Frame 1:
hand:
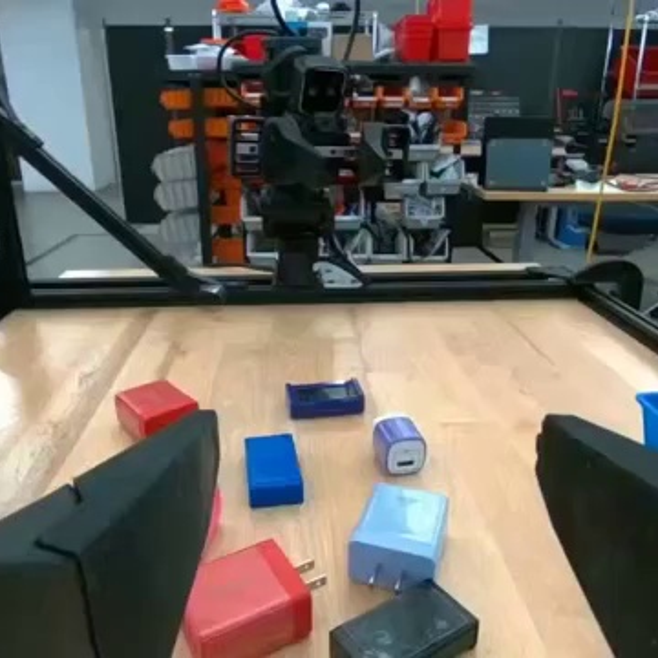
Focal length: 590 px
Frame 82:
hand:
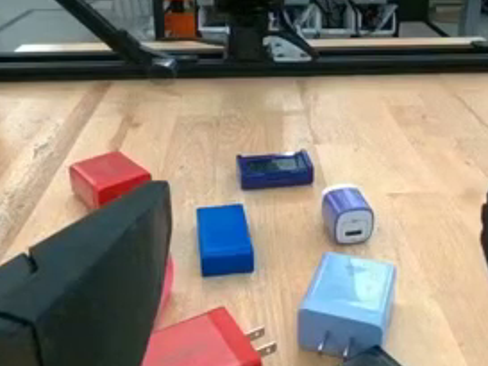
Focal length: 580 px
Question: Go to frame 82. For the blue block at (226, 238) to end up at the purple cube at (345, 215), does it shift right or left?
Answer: right

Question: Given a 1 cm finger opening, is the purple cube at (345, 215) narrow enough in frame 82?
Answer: no

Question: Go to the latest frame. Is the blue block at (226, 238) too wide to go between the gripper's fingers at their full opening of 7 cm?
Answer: no

